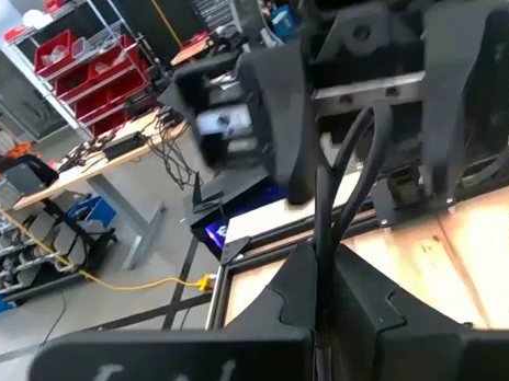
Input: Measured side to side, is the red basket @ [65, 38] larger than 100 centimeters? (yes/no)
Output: no
